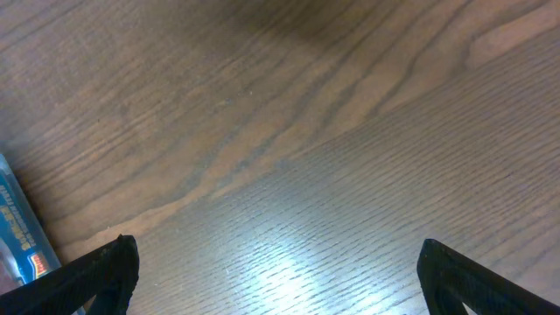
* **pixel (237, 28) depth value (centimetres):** 21.8
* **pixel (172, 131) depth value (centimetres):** 23.4
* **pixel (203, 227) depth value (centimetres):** 24.1
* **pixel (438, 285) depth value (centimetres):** 8.3
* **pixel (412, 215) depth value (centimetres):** 22.1
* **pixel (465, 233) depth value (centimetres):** 21.8
